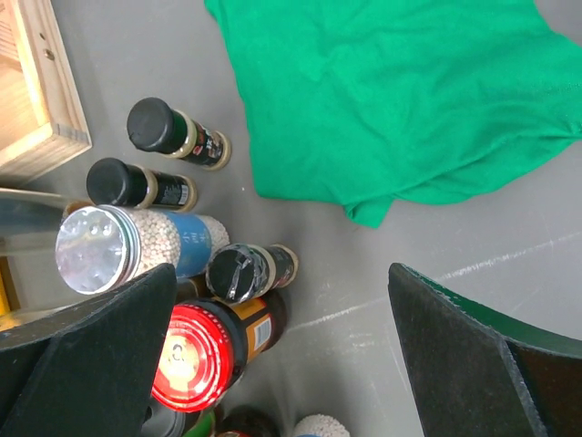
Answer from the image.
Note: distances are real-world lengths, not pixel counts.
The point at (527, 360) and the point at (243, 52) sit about 35cm from each other.
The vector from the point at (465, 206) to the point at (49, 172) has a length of 46cm.
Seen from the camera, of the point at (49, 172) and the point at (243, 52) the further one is the point at (49, 172).
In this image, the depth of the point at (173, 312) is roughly 22cm.
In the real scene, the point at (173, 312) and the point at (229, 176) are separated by 17cm, point to point.
